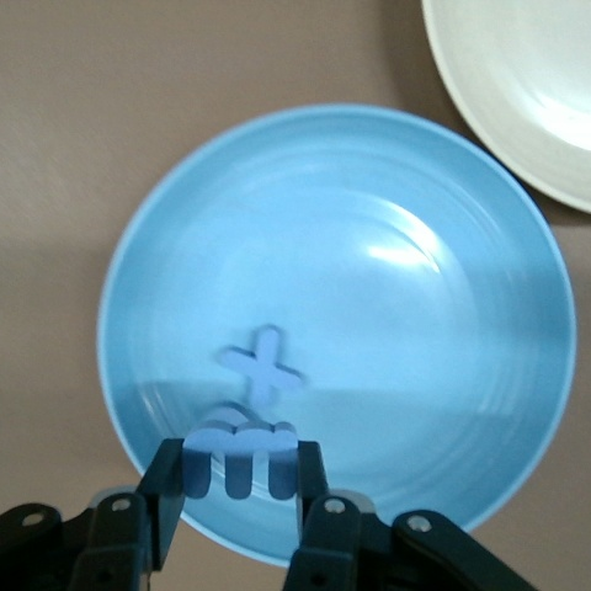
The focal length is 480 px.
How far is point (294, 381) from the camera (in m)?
0.219
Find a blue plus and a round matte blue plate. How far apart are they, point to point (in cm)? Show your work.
Blue plus: at (267, 376), depth ≈ 21.9 cm
Round matte blue plate: at (357, 230), depth ≈ 21.3 cm
Difference across the image ≈ 7.7 cm
Depth difference = 21.9 - 21.3 = 0.6 cm
Total distance = √(difference across the image² + depth difference²) = √(7.7² + 0.6²) = 7.7 cm
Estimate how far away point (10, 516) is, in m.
0.109
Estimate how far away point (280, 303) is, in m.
0.218
